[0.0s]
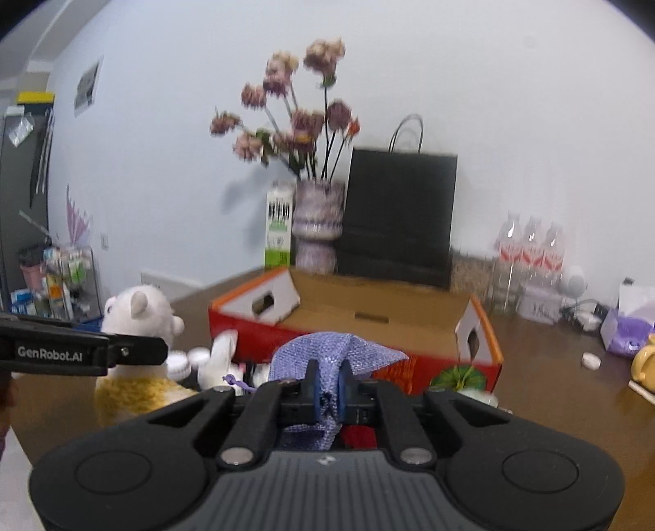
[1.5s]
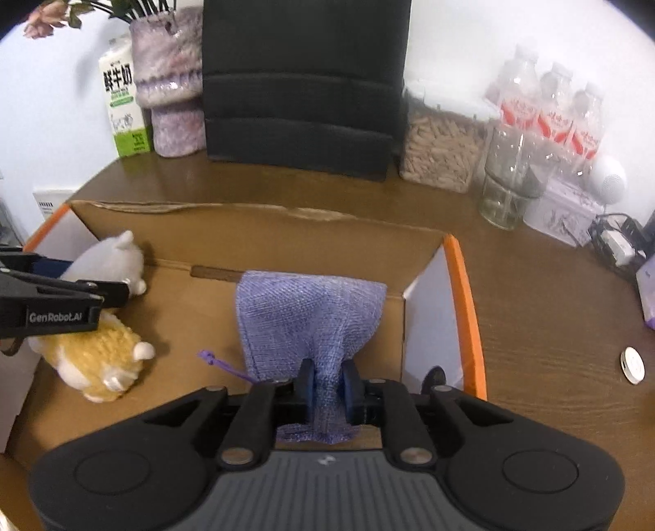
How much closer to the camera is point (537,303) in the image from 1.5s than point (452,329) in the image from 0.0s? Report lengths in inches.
9.4 in.
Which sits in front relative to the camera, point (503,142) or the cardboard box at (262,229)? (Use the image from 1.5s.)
The cardboard box at (262,229).
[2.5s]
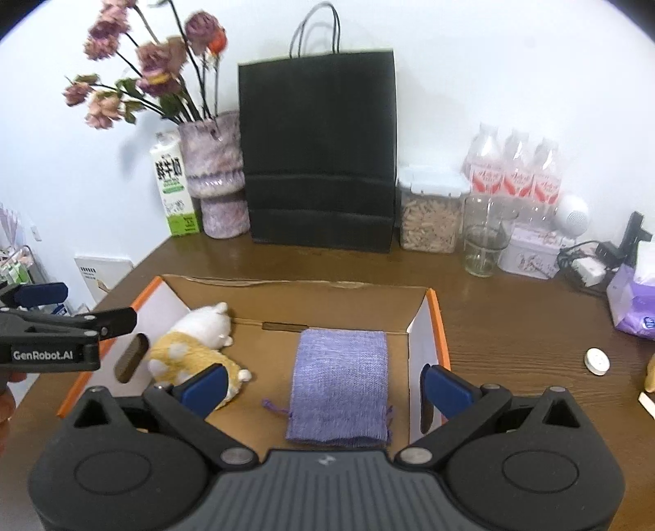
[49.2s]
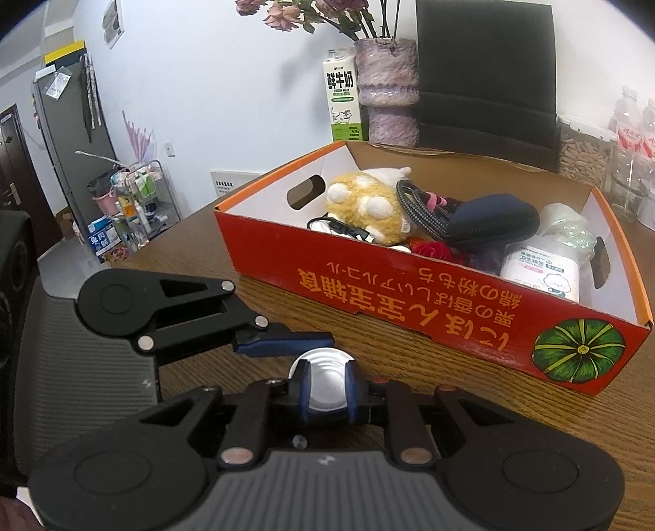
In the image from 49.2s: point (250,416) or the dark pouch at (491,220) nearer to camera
Point (250,416).
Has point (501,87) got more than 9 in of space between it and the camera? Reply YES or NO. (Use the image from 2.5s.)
YES.
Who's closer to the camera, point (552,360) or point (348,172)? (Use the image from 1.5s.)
Point (552,360).
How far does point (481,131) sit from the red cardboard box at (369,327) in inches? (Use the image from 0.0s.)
About 22.8 in.
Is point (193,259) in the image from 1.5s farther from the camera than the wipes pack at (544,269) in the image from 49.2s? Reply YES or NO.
YES.
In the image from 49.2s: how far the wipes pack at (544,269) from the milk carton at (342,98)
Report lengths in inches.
About 23.0 in.
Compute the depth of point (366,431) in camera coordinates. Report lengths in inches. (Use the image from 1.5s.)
About 6.1 in.
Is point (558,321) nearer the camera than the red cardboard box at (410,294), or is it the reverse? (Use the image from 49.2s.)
Point (558,321).
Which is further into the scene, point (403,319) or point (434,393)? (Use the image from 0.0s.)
Point (403,319).
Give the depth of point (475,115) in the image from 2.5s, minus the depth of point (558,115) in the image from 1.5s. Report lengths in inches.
5.7 in.
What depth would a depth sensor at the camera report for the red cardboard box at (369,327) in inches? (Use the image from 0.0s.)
About 19.2 in.
